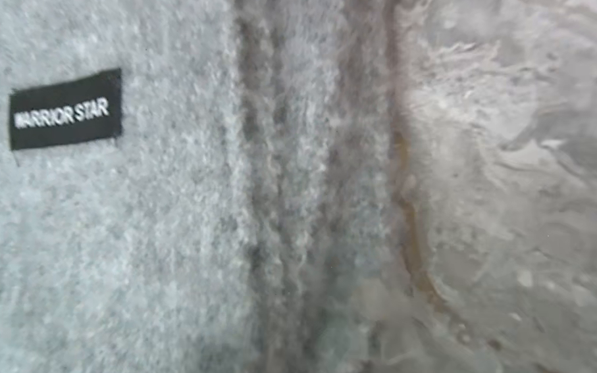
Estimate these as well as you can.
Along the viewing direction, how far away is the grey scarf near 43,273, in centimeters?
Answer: 12 cm
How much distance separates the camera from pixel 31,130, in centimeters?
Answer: 12 cm
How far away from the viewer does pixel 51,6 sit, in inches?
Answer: 5 in
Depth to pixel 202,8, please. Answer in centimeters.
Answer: 10 cm
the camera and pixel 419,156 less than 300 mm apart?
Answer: Yes
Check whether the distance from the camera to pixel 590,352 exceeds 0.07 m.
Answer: Yes
